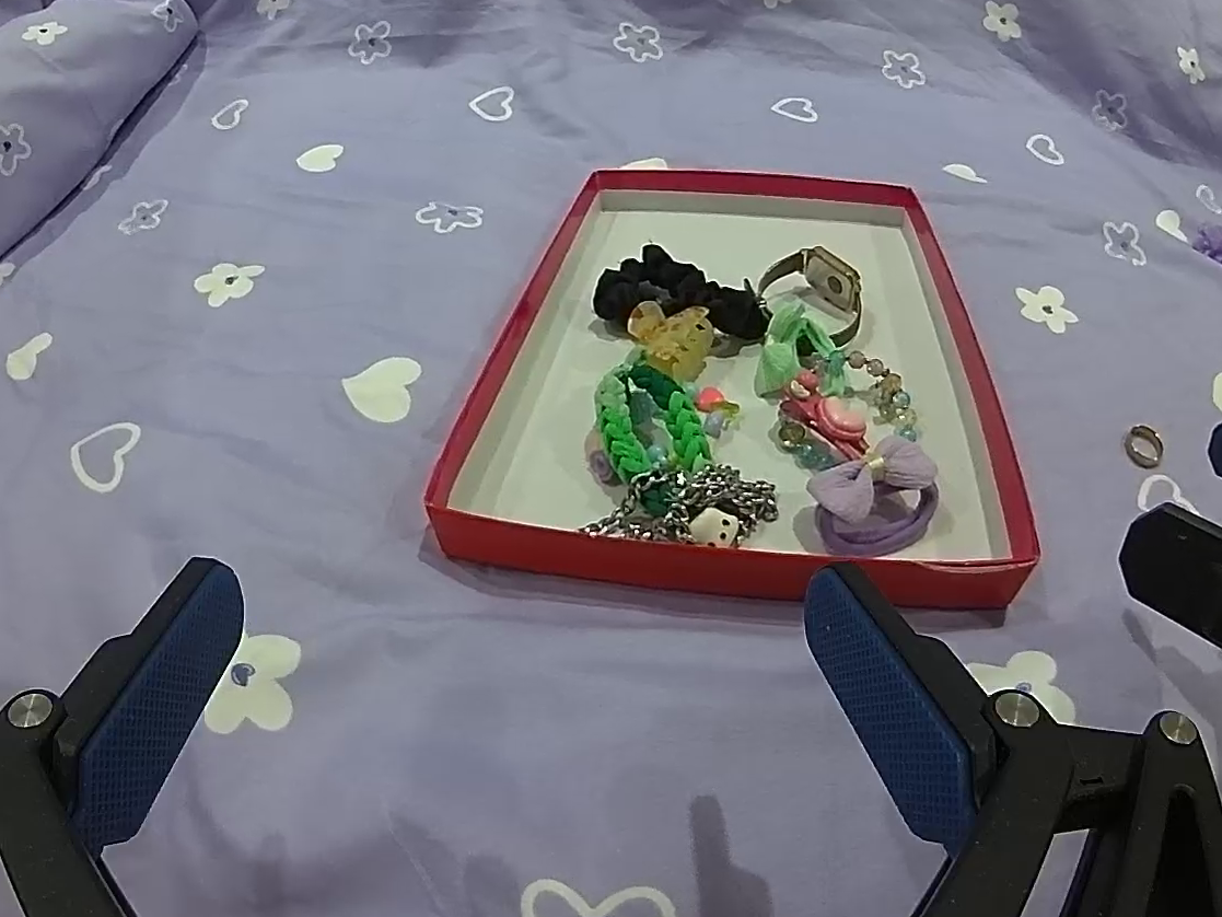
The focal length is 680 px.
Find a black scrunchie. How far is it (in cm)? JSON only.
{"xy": [654, 278], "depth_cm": 34.2}
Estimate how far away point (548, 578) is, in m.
0.222
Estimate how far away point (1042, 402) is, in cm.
25.5
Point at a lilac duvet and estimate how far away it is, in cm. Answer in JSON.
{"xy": [138, 129], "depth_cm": 55.0}
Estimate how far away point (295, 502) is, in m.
0.253
